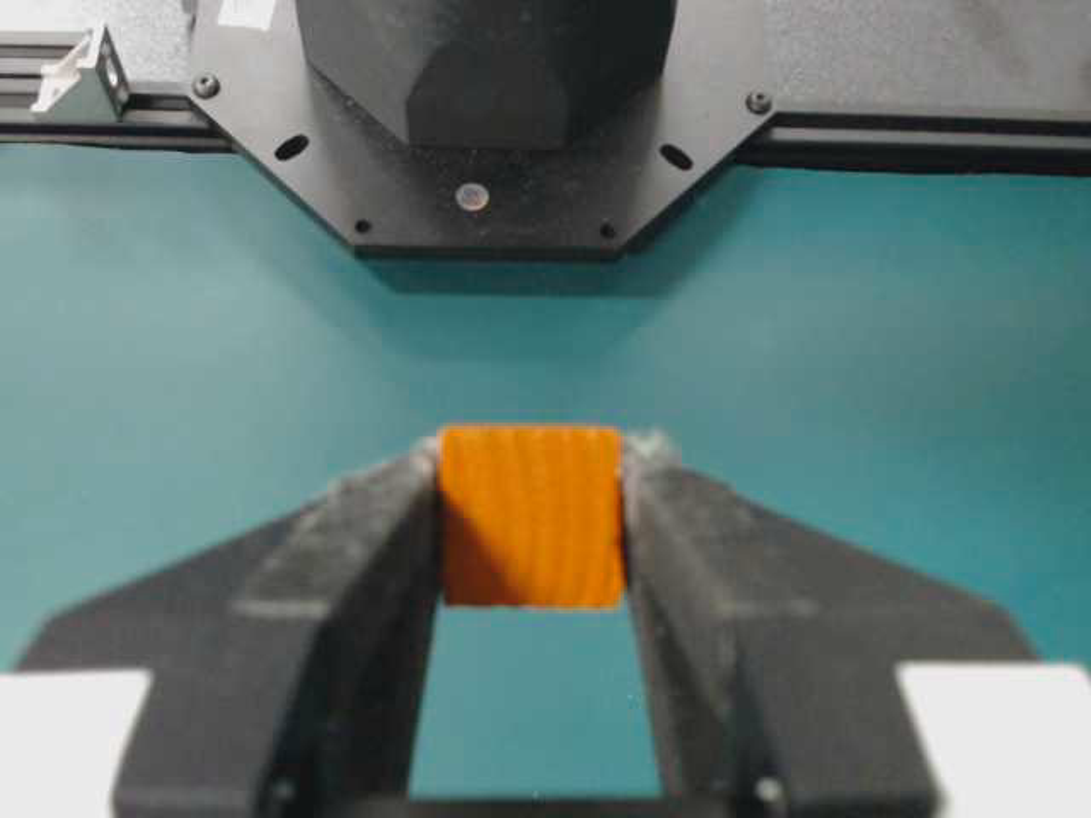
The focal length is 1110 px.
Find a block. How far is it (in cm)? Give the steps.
Pixel: (531, 513)
Endpoints: (531, 425), (531, 607)
Span in pixels = 607 - 425 = 182 px
Real span ≈ 2.4 cm
Depth = focal length × real span / span in pixels = 1110 × 2.4 / 182 = 14.6 cm
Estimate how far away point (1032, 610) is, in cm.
30.5
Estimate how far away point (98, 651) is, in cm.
7.6
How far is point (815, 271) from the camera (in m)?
0.354
